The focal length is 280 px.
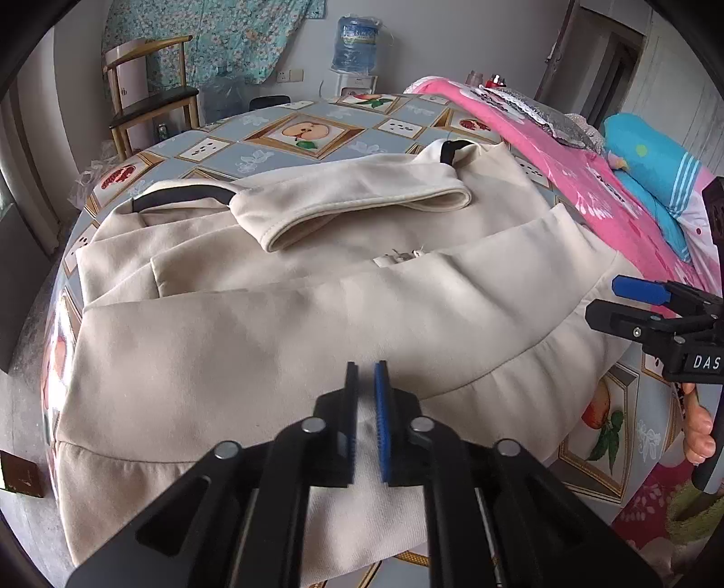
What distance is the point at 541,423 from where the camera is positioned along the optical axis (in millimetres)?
111

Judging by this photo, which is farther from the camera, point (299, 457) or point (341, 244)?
point (341, 244)

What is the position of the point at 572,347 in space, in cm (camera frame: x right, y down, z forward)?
(13.6, 2.8, 14.2)

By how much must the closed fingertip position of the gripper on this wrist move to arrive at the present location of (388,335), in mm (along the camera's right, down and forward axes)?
(14, -19, 7)

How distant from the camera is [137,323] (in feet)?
0.40

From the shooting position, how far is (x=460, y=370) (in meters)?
0.13

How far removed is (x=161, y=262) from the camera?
146mm

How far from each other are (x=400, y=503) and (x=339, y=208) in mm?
173

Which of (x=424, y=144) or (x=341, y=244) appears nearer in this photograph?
(x=341, y=244)

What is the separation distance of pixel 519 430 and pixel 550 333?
80mm

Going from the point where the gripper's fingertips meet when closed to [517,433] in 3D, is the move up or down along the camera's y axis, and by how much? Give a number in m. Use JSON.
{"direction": "down", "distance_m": 0.027}

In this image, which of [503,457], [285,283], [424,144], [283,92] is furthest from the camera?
[283,92]

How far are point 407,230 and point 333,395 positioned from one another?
0.15 m

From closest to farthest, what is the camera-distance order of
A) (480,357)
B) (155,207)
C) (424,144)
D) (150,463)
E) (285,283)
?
1. (150,463)
2. (480,357)
3. (285,283)
4. (155,207)
5. (424,144)

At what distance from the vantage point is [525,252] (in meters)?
0.20

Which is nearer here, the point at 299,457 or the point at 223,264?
the point at 299,457

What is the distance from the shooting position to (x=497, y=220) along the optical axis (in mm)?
223

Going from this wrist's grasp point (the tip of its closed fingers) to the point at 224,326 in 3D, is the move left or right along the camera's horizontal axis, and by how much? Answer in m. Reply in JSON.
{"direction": "left", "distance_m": 0.072}

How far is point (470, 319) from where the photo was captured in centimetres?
15.1

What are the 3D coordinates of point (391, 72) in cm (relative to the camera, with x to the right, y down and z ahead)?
(20.0, -160.3, 141.4)

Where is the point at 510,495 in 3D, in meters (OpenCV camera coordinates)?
(0.036, 0.046, 0.048)

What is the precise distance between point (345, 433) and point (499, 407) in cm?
8.1

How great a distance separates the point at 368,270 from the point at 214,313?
0.10m

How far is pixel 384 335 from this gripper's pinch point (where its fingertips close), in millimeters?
24

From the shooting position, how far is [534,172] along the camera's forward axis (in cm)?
31.6

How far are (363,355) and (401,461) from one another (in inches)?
2.54

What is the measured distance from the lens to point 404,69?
141.6 centimetres
